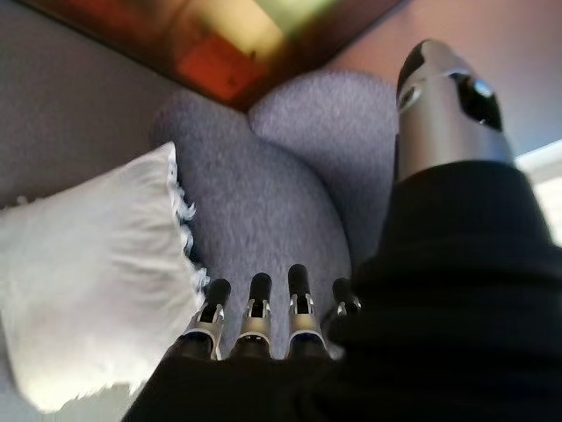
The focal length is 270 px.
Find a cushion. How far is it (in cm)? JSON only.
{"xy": [88, 272], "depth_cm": 38.8}
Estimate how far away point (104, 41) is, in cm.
89.7
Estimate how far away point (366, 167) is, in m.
0.868
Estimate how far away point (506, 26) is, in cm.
86.1
